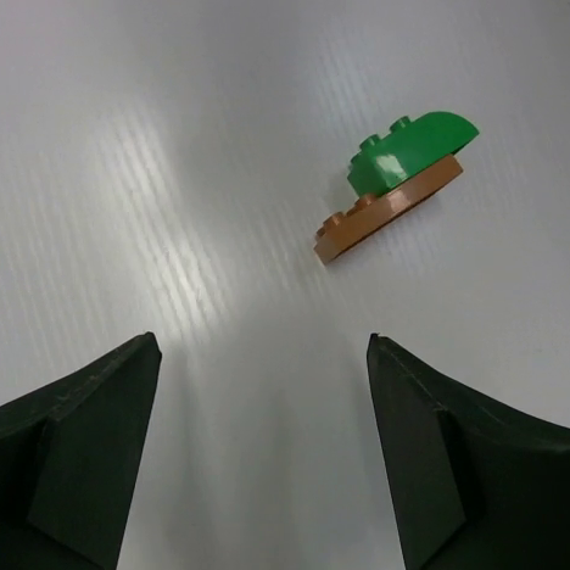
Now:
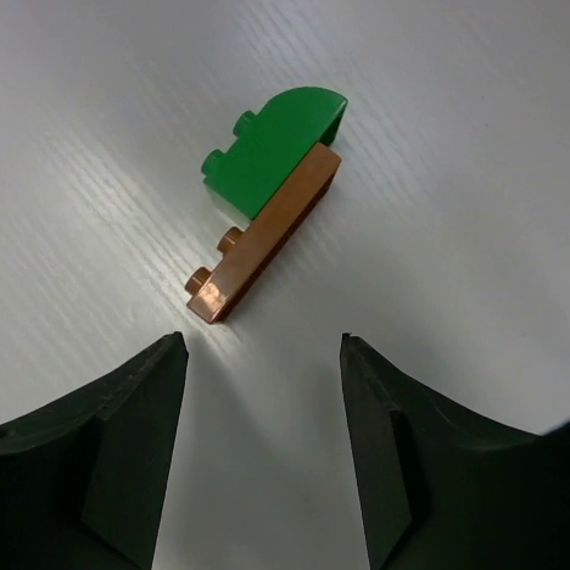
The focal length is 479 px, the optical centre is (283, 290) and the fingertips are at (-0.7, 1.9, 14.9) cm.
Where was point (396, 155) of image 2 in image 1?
[493, 180]
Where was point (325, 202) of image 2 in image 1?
[426, 204]
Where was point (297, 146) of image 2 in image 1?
[434, 151]
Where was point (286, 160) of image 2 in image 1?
[424, 158]
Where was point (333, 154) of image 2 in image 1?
[458, 165]
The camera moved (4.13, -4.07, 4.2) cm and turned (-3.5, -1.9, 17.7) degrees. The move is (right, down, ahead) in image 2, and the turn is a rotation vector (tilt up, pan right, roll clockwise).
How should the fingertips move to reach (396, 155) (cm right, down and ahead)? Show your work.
In image 1: (493, 180)
Lens distortion: small
Corrected for the turn = (493, 180) rotated by (3.5, 1.9, -17.7) degrees = (467, 84)
Parallax in x = 467 - 396 = 71 px
Pixels from centre = 467 - 283 = 184 px
Depth = (focal length * move right - pixels from centre * move ahead) / parallax = (479 * 4.13 - 184 * 4.2) / 71 = (1978.27 - 772.8) / 71 = 1205.47 / 71 = 17.0 cm
Right of the camera = (x - centre x) * depth / focal length = (396 - 283) * 17.0 / 479 = 4.0 cm
Down from the camera = (y - centre y) * depth / focal length = (155 - 290) * 17.0 / 479 = -4.8 cm
From the fingertips = (right, down, depth) - fingertips = (4.0, -4.8, 17.0) - (-0.7, 1.9, 14.9) = (4.7, -6.7, 2.1) cm
Would the fingertips close on that exact spot? no
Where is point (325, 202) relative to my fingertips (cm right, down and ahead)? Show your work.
In image 1: (426, 204)
Lens distortion: small
Corrected for the turn = (426, 204) rotated by (3.5, 1.9, -17.7) degrees = (407, 130)
Parallax in x = 407 - 325 = 82 px
Pixels from centre = 407 - 283 = 124 px
Depth = (focal length * move right - pixels from centre * move ahead) / parallax = (479 * 4.13 - 124 * 4.2) / 82 = (1978.27 - 520.8) / 82 = 1457.47 / 82 = 17.8 cm
Right of the camera = (x - centre x) * depth / focal length = (325 - 283) * 17.8 / 479 = 1.6 cm
Down from the camera = (y - centre y) * depth / focal length = (202 - 290) * 17.8 / 479 = -3.3 cm
From the fingertips = (right, down, depth) - fingertips = (1.6, -3.3, 17.8) - (-0.7, 1.9, 14.9) = (2.3, -5.2, 2.9) cm
Would the fingertips close on that exact spot? no
